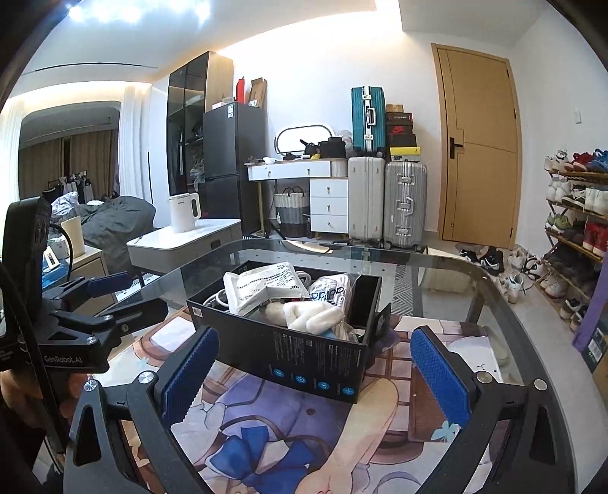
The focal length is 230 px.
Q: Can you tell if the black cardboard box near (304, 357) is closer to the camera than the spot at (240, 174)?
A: Yes.
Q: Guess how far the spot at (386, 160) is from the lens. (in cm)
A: 173.6 cm.
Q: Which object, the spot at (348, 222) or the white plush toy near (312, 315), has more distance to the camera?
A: The spot at (348, 222).
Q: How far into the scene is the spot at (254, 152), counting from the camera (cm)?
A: 222.9 cm.
